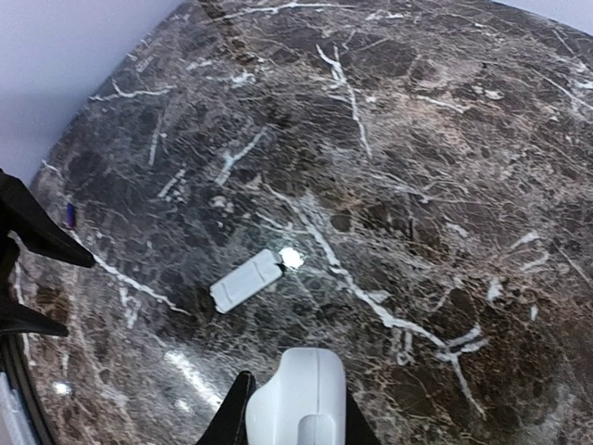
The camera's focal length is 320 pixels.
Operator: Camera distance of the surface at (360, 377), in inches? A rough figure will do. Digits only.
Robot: 7
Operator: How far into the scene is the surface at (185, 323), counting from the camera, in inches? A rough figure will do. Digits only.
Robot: 9
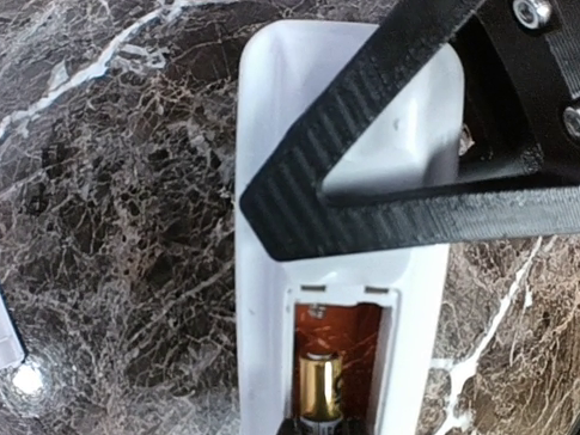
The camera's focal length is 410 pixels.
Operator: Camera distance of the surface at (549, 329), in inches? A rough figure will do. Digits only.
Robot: 8
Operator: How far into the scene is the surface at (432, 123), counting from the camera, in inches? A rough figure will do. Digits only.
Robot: 3
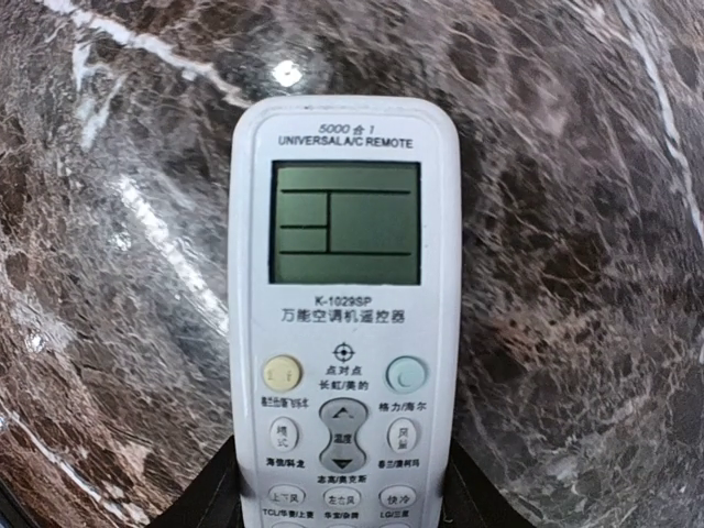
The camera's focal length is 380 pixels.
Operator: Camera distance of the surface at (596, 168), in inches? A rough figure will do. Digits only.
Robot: 3
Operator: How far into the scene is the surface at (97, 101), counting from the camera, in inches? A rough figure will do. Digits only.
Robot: 4
